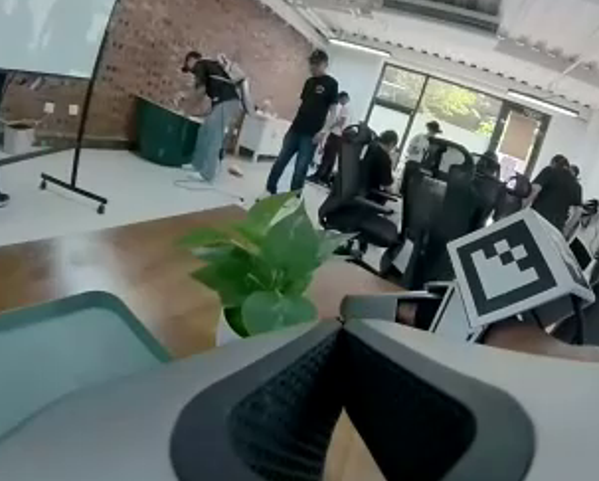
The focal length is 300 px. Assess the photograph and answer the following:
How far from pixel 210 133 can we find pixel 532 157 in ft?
15.54

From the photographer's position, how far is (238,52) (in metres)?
3.87

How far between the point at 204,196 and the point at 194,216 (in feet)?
7.50

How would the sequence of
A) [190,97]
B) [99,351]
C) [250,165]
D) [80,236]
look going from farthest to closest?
[250,165] > [190,97] > [80,236] > [99,351]

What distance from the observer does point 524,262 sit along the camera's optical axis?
15.9cm

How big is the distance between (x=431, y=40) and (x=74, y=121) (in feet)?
15.70

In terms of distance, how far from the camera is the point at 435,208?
1.25 m

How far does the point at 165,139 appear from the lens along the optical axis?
3106mm

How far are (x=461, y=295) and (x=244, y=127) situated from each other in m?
5.08

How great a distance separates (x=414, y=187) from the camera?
1.36 m

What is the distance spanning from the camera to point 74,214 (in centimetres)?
179.8

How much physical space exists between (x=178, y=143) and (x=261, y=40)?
2381mm

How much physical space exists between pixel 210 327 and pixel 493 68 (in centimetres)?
522.0

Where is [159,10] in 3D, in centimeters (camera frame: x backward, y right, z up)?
(-258.6, -166.8, 241.3)

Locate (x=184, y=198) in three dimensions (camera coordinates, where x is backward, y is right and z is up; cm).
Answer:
(-266.5, -104.1, 34.7)

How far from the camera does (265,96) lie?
4.84 metres

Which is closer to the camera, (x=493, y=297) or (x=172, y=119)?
(x=493, y=297)

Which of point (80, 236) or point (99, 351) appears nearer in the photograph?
point (99, 351)

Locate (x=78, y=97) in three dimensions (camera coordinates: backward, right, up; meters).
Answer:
(-2.466, -2.265, 1.270)

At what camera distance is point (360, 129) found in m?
1.98

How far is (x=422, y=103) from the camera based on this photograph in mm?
4233

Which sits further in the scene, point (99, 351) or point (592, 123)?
point (592, 123)

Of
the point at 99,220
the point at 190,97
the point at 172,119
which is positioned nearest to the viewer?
the point at 99,220
